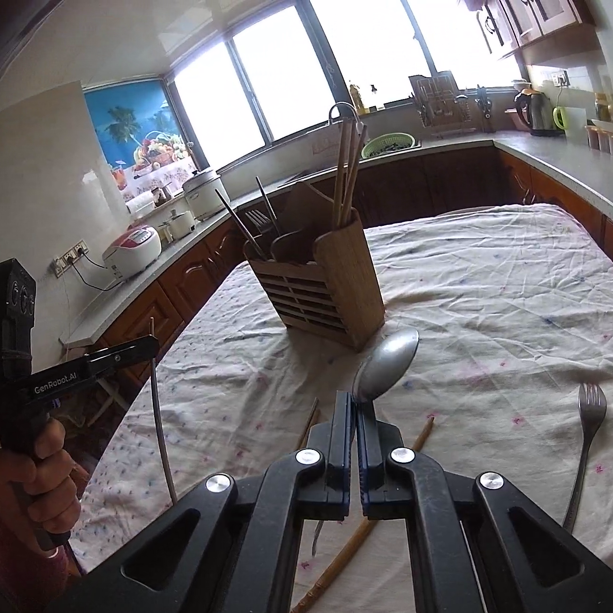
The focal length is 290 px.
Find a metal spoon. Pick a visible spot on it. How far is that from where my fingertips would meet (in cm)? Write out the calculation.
Where the fingertips would meet: pixel (351, 403), depth ≈ 12.9 cm
Metal spoon: pixel (386, 363), depth ≈ 10.2 cm
Ahead = object depth − fingertip depth = 10.2 − 12.9 = -2.7 cm
Right of the fingertips ≈ 1.2 cm
Down from the fingertips ≈ -2.2 cm
Distance = √(ahead² + right² + down²) = √((-2.7)² + 1.2² + (-2.2)²) = 3.7 cm
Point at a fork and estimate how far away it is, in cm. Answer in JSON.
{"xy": [586, 434], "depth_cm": 15.5}
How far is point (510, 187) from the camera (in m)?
0.978
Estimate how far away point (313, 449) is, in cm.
8.1
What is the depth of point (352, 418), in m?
0.105
